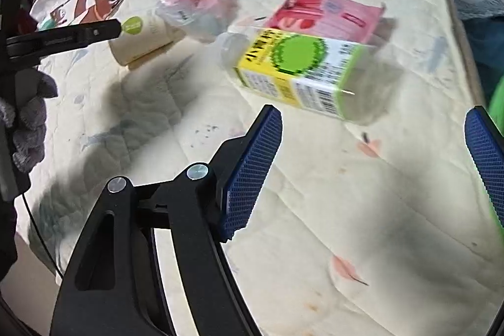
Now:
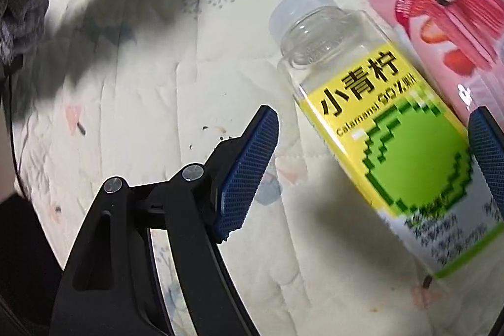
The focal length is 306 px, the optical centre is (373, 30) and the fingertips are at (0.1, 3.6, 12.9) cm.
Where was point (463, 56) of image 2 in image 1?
[308, 20]
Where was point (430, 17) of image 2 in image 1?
[286, 17]
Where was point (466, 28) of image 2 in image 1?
[304, 10]
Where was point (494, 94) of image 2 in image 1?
[329, 24]
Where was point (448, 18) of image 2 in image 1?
[294, 12]
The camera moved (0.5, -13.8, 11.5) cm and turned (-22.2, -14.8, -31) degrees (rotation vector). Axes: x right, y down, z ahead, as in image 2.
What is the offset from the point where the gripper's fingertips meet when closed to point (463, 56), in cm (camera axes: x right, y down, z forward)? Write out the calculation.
Match in image 1: (308, 20)
Lens distortion: small
Corrected for the turn = (308, 20) rotated by (22.2, 14.8, 31) degrees = (432, -114)
Shift in y = -114 − 56 = -170 px
Pixels from centre = -114 − 30 = -144 px
Depth = (focal length × move down − pixels from centre × move ahead) ÷ shift = (306 × (-13.8) − (-144) × 11.5) ÷ (-170) = (-4222.8 − (-1656)) ÷ (-170) = -2566.8 ÷ (-170) = 15.1 cm
Right of the camera ≈ 4.6 cm
Down from the camera ≈ 1.3 cm
Offset = (right, down, depth) − fingertips = (4.6, 1.3, 15.1) − (0.1, 3.6, 12.9) = (4.5, -2.3, 2.2) cm
Would closing now pinch that exact spot? no
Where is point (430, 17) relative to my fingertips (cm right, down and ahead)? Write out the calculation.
Match in image 1: (286, 17)
Lens distortion: small
Corrected for the turn = (286, 17) rotated by (22.2, 14.8, 31) degrees = (413, -129)
Shift in y = -129 − 17 = -146 px
Pixels from centre = -129 − 30 = -159 px
Depth = (focal length × move down − pixels from centre × move ahead) ÷ shift = (306 × (-13.8) − (-159) × 11.5) ÷ (-146) = (-4222.8 − (-1828.5)) ÷ (-146) = -2394.3 ÷ (-146) = 16.4 cm
Right of the camera = (x − centre x) × depth ÷ focal length = (430 − 373) × 16.4 ÷ 306 = 3.1 cm
Down from the camera = (y − centre y) × depth ÷ focal length = (17 − 30) × 16.4 ÷ 306 = -0.7 cm
Offset = (right, down, depth) − fingertips = (3.1, -0.7, 16.4) − (0.1, 3.6, 12.9) = (3.0, -4.3, 3.5) cm
Would closing now pinch that exact spot? no
